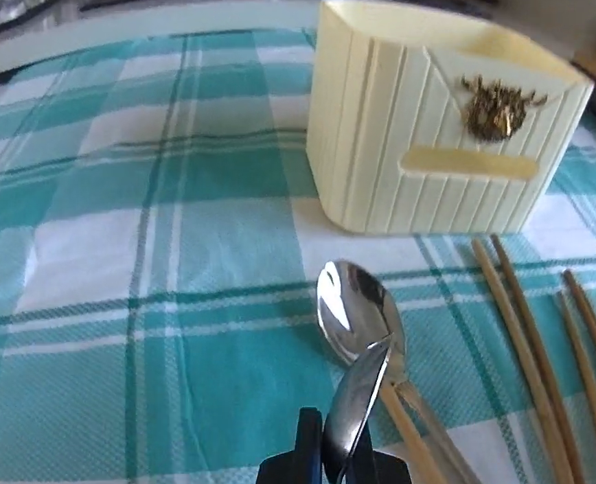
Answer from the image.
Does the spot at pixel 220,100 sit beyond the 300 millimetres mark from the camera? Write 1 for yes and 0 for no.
1
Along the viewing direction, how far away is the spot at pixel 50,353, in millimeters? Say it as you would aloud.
One hundred ninety-one millimetres.
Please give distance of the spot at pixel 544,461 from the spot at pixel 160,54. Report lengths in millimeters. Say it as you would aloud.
Five hundred ninety-six millimetres.
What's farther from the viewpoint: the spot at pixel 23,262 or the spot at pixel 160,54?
The spot at pixel 160,54.
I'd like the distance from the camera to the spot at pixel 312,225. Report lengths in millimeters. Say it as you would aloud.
Two hundred seventy-one millimetres.
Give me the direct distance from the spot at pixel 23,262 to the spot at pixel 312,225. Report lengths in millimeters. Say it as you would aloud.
One hundred ninety-three millimetres.
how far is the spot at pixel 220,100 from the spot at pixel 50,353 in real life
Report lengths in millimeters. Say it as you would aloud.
Two hundred ninety-four millimetres.
